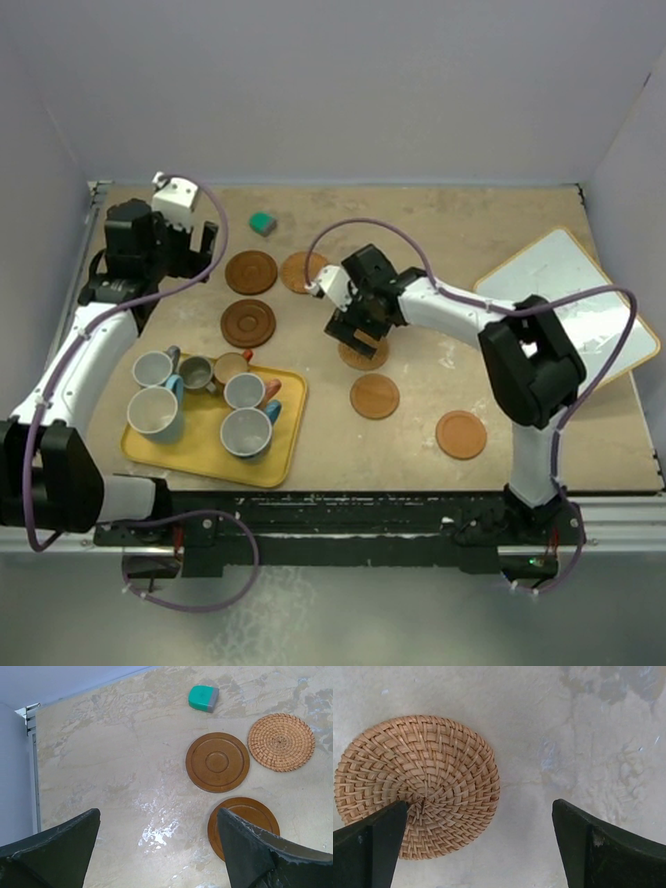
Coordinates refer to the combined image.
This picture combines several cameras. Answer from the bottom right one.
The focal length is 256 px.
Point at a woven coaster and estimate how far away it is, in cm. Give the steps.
Pixel: (417, 783)
Endpoints: (334, 787), (499, 787)
Size in pixels = 499 - 334 = 165 px
True size ≈ 9.5 cm
Distance from the camera = focal length · true size / size in pixels = 256 · 9.5 / 165 = 14.7 cm
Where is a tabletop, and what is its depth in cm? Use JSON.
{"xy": [581, 696], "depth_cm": 15.1}
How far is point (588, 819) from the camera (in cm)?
10.7
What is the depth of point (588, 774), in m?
0.18
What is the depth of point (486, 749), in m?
0.15
